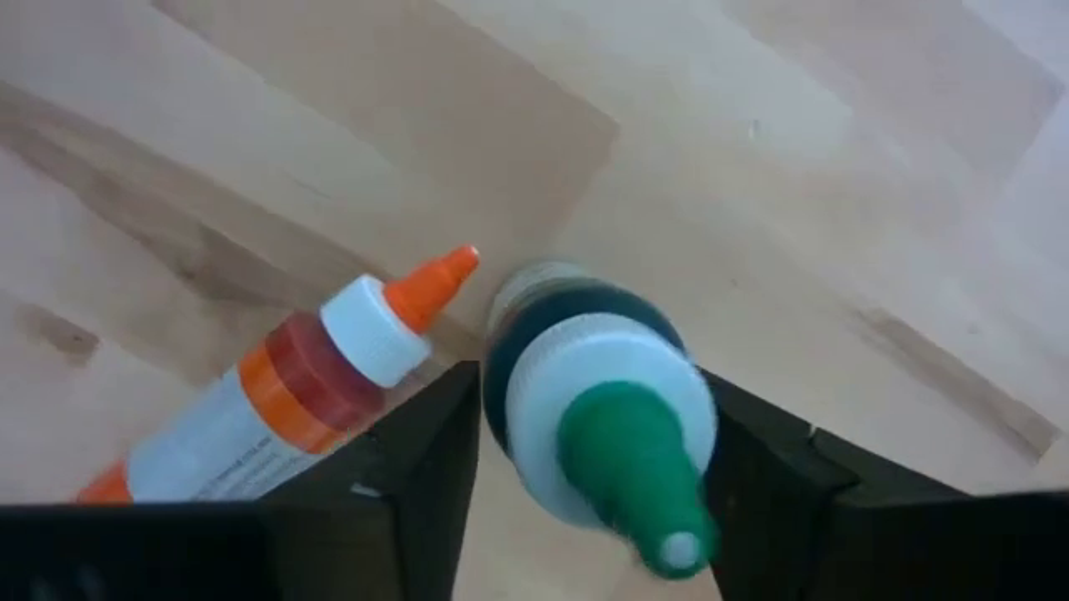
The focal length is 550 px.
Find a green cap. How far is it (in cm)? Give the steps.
Pixel: (625, 459)
Edge pixels: (599, 517), (683, 445)
Size in the image = √((683 − 599)² + (517 − 445)²) = 111 px
Actual size ≈ 1.2 cm
Depth = focal length × actual size / size in the image = 550 × 1.2 / 111 = 5.9 cm
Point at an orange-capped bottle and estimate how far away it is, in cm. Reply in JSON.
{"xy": [294, 399], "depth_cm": 12.8}
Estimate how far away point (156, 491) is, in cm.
12.7
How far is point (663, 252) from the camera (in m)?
0.165
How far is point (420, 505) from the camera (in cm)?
6.5
